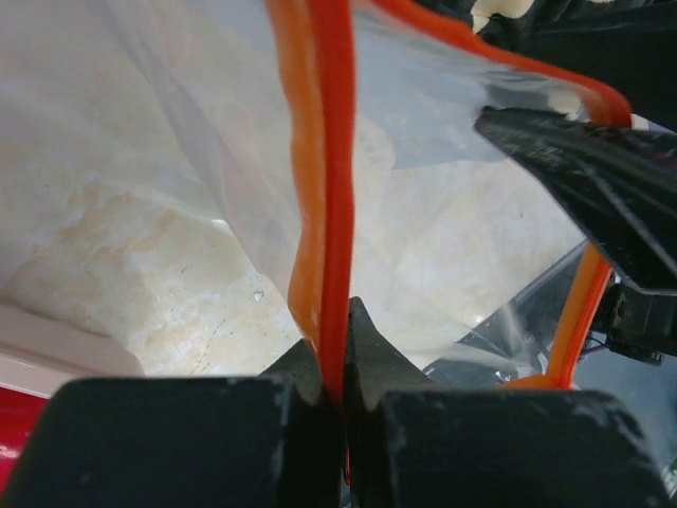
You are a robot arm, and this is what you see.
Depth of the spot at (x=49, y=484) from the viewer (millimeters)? Depth: 30 mm.
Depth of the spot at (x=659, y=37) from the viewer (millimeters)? Depth: 110 mm.
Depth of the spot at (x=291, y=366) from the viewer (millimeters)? Depth: 87 mm.
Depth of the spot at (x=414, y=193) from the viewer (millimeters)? Depth: 397 mm.
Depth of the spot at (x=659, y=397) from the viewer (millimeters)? Depth: 691 mm.
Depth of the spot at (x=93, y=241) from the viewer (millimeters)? Depth: 275 mm.
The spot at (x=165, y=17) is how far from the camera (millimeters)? Depth: 278 mm.
